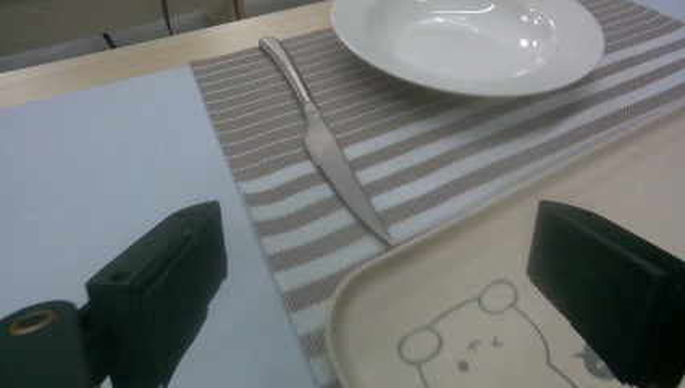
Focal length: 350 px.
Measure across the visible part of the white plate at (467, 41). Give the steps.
Actual span ≈ 18.2 cm
Edges: (349, 48), (603, 48)
Span in the image = 603 - 349 = 254 px
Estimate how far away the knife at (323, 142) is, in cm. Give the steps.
Actual span ≈ 2.1 cm
Edges: (307, 152), (334, 137)
Span in the image = sqrt((334 - 307)^2 + (152 - 137)^2) = 31 px
Distance = focal length * actual span / span in the image = 350 * 2.1 / 31 = 23.7 cm
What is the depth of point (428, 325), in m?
0.163
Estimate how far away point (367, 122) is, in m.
0.251
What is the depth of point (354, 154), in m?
0.231
